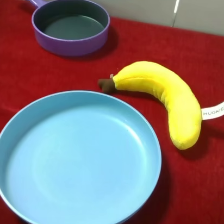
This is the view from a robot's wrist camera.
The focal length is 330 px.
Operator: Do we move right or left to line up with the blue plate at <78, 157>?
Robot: In this image, the blue plate at <78, 157> sits on the gripper's left.
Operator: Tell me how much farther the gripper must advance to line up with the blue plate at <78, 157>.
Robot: The along-axis distance from the fingertips to the blue plate at <78, 157> works out to 0.280 m.
